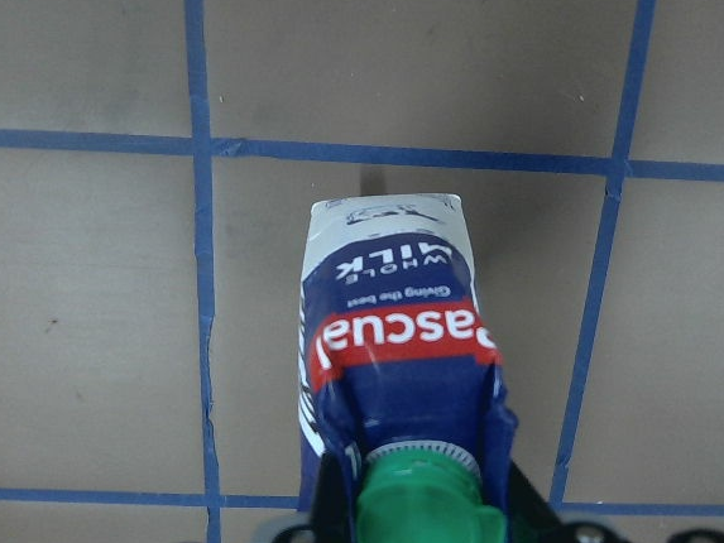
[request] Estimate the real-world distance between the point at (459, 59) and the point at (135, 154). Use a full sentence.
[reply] The direct distance between the point at (459, 59) and the point at (135, 154) works out to 7.2 inches.
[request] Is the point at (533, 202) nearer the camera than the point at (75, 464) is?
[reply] yes
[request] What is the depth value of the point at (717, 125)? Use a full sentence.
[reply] The distance between the lens and the point at (717, 125) is 12.7 inches.
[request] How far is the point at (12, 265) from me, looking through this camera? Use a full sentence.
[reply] Relative to the camera, the point at (12, 265) sits at a depth of 13.6 inches.
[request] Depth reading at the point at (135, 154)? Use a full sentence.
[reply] Seen from the camera, the point at (135, 154) lies at a depth of 12.8 inches.
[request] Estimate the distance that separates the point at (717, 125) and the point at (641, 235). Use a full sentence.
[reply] The direct distance between the point at (717, 125) and the point at (641, 235) works out to 2.8 inches.
